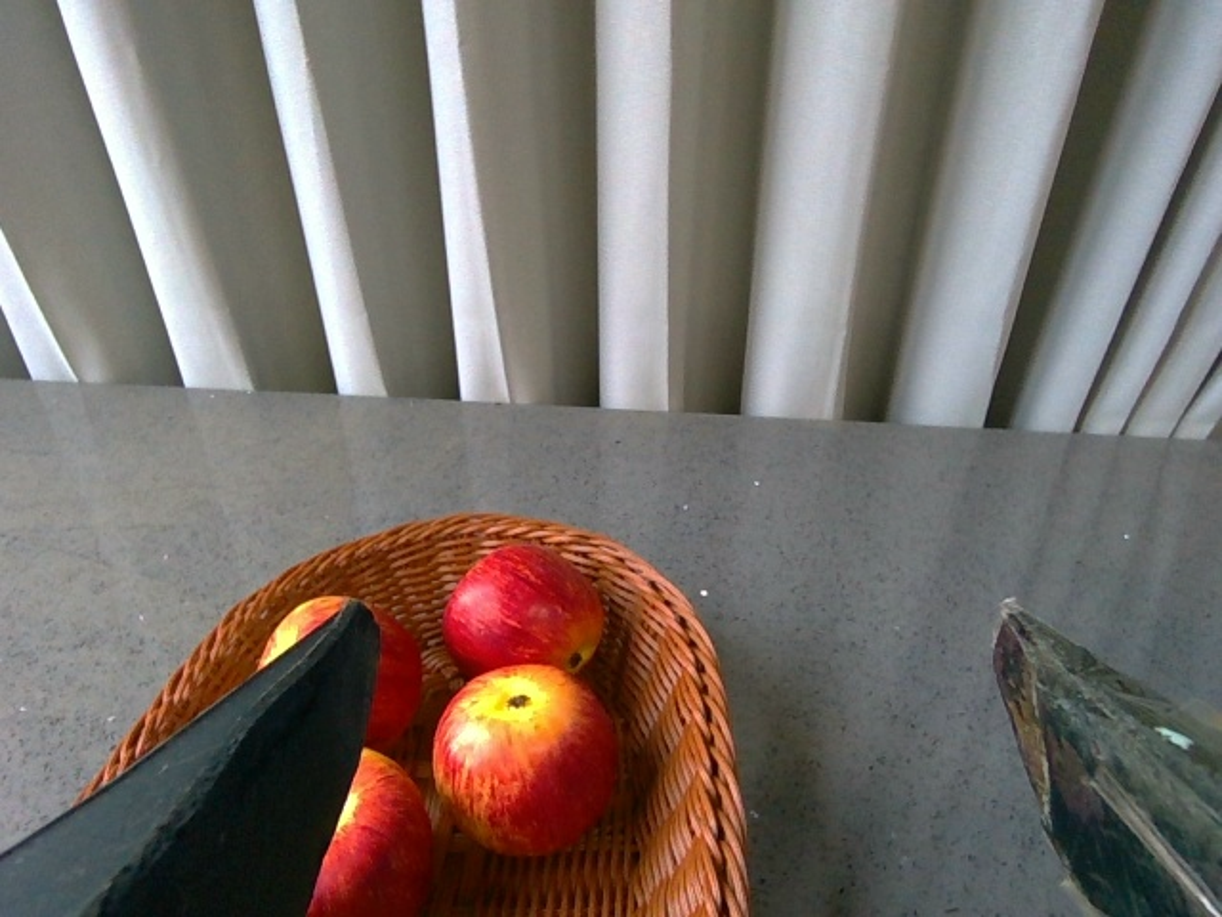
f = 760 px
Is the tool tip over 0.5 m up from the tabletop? Nope
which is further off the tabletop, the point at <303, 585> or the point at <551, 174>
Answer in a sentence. Of the point at <303, 585> and the point at <551, 174>, the point at <551, 174> is higher.
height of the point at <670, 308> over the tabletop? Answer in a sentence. Relative to the tabletop, the height of the point at <670, 308> is 0.102 m.
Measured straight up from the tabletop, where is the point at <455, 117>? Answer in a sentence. Relative to the tabletop, the height of the point at <455, 117> is 0.252 m.
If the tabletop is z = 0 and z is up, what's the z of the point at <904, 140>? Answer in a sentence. The point at <904, 140> is 0.232 m above the tabletop.
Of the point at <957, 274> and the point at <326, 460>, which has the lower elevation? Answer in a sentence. Of the point at <957, 274> and the point at <326, 460>, the point at <326, 460> is lower.
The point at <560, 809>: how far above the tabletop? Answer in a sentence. Measured up from the tabletop, the point at <560, 809> is at 0.067 m.
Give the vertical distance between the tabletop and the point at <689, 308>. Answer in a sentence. The point at <689, 308> is 0.093 m above the tabletop.
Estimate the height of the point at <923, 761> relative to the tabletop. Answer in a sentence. Measured up from the tabletop, the point at <923, 761> is at 0.000 m.
